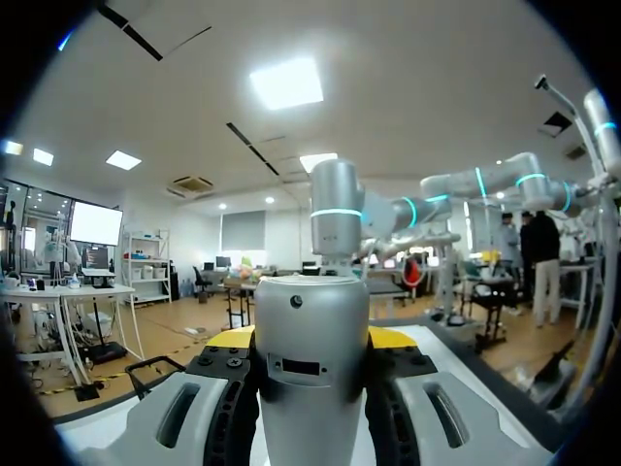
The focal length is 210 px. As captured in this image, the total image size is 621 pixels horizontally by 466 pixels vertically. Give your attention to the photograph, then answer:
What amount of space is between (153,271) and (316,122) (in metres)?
4.335

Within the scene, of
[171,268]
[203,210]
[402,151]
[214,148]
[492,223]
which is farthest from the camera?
[203,210]

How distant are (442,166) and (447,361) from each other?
12.674ft

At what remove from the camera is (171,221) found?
4338 millimetres

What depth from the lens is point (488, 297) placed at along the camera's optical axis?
1.747 metres

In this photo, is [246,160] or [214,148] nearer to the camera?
[214,148]

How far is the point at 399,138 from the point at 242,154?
2350 millimetres

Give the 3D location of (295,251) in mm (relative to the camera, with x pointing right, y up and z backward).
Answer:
(-520, -304, -5353)

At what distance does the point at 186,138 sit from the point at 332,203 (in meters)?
2.809

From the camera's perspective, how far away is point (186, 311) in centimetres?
325.6

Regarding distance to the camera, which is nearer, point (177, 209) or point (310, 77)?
point (310, 77)

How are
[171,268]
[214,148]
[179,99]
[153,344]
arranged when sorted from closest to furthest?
[179,99], [153,344], [214,148], [171,268]

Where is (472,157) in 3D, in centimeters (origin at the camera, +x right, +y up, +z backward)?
(275.1, 145.1, -261.9)

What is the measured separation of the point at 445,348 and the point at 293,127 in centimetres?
262.9

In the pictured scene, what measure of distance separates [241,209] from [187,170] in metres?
2.416

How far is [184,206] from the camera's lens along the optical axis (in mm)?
4685

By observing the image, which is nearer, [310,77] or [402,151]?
[310,77]

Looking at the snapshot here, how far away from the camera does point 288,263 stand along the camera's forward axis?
5340mm

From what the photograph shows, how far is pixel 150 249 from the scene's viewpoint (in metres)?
3.700

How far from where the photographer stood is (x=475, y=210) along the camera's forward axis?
383.3 cm

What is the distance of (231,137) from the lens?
234.0 cm

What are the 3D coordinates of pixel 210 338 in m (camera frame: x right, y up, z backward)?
(-1.368, -1.274, -2.203)

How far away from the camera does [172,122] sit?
172.7cm
